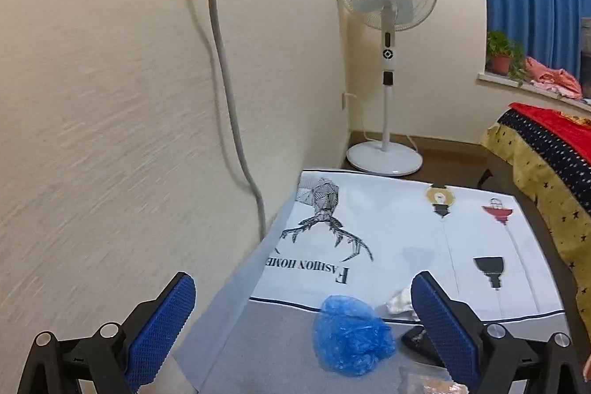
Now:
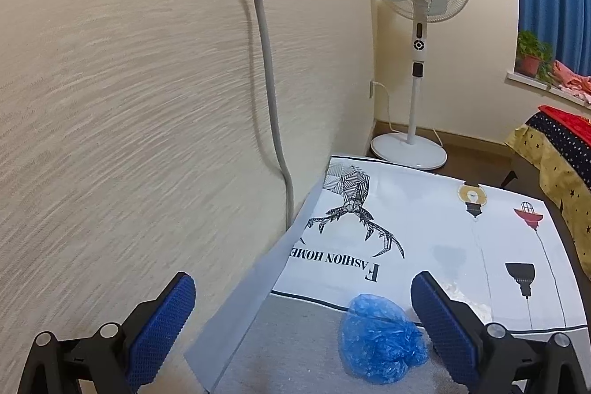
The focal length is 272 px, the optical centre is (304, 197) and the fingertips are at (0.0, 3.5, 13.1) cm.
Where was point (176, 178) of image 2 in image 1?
[157, 200]
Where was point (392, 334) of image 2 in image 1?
[361, 330]
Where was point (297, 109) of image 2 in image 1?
[268, 128]
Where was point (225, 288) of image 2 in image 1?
[207, 295]
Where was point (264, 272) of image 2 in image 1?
[243, 280]
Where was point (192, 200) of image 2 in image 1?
[172, 217]
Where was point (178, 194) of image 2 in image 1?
[159, 213]
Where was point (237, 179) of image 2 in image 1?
[211, 198]
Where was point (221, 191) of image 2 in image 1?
[198, 209]
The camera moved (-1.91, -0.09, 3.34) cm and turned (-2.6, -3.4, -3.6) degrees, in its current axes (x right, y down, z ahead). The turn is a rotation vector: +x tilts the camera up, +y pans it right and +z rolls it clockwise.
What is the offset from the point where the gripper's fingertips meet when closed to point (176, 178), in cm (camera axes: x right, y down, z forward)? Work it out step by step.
Same point in image 1: (157, 200)
Lens distortion: too large to triangulate
Depth ≈ 16.0 cm
Right of the camera ≈ -8.2 cm
Down from the camera ≈ -1.2 cm
Offset = (right, down, depth) − fingertips = (-8.2, -1.2, 16.0) − (0.0, 3.5, 13.1) = (-8.2, -4.7, 2.9) cm
Between the fingers? no
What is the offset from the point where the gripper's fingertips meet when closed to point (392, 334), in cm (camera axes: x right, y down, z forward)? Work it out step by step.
Same point in image 1: (361, 330)
Lens distortion: too large to triangulate
Depth ≈ 24.8 cm
Right of the camera ≈ 9.2 cm
Down from the camera ≈ 14.4 cm
Offset = (right, down, depth) − fingertips = (9.2, 14.4, 24.8) − (0.0, 3.5, 13.1) = (9.2, 10.9, 11.7) cm
Between the fingers? no
